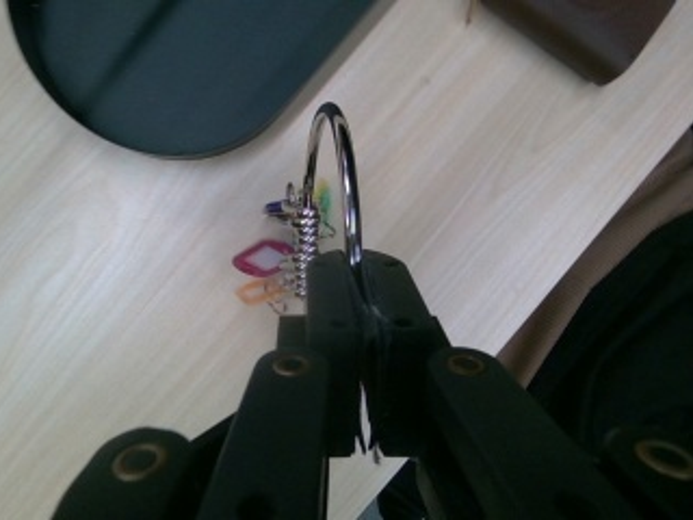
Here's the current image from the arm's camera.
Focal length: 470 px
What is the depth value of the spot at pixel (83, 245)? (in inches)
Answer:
10.0 in
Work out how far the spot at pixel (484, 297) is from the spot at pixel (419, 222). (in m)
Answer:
0.065 m
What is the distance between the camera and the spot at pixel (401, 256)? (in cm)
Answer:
29.4 cm
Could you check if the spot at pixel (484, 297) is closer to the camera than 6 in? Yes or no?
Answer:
no
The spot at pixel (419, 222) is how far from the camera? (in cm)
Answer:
29.4 cm
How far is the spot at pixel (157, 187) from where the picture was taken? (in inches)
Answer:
10.2 in
